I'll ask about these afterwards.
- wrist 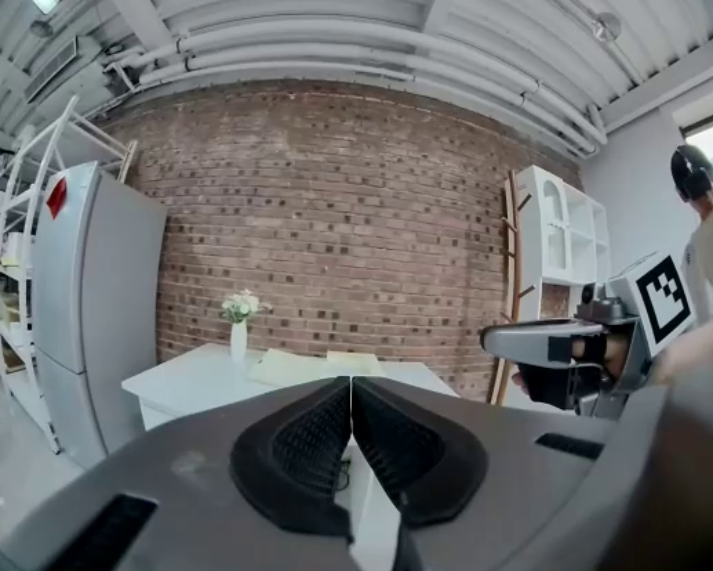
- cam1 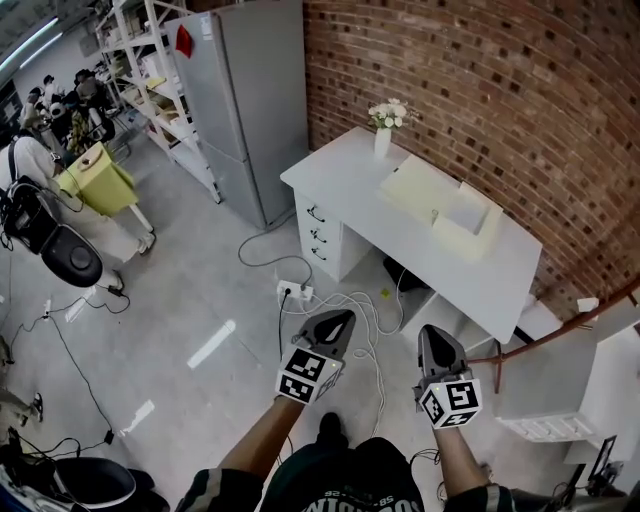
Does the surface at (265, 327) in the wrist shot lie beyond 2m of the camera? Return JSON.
{"result": false}
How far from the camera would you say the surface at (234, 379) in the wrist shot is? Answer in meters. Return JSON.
{"result_m": 0.680}
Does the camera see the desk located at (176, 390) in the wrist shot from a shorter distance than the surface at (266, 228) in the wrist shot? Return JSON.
{"result": true}
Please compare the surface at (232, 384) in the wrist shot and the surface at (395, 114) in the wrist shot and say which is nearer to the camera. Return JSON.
{"result": "surface at (232, 384) in the wrist shot"}
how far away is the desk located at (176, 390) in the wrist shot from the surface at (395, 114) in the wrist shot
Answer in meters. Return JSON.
{"result_m": 1.813}
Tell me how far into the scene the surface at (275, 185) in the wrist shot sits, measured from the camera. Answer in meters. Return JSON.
{"result_m": 1.023}
